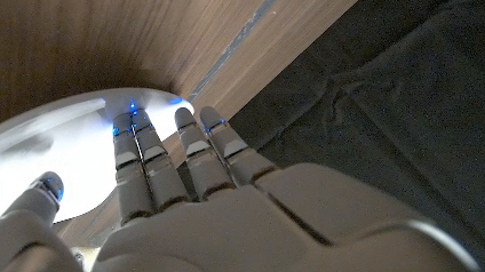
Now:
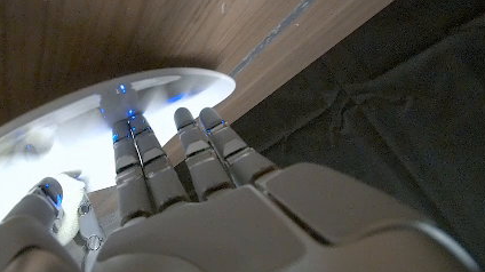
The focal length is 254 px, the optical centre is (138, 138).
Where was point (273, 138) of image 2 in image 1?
[269, 134]
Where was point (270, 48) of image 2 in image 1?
[249, 38]
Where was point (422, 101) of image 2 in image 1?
[413, 84]
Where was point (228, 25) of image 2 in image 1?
[196, 13]
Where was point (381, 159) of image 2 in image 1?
[377, 147]
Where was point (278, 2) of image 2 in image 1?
out of view
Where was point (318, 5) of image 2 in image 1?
out of view
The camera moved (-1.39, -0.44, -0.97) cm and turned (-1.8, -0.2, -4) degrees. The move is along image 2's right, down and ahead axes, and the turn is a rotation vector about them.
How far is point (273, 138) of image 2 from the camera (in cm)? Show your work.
In image 1: (269, 134)
Lens distortion: small
With the camera's turn undone = (269, 134) rotated by (1.8, 0.2, 4) degrees = (270, 135)
Parallax in x = 270 - 273 = -3 px, too small to triangulate
Estimated depth: about 52.0 cm
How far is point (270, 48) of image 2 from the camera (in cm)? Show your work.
In image 1: (249, 38)
Lens distortion: small, but non-square pixels can throw off triangulation
Estimated depth: about 19.3 cm
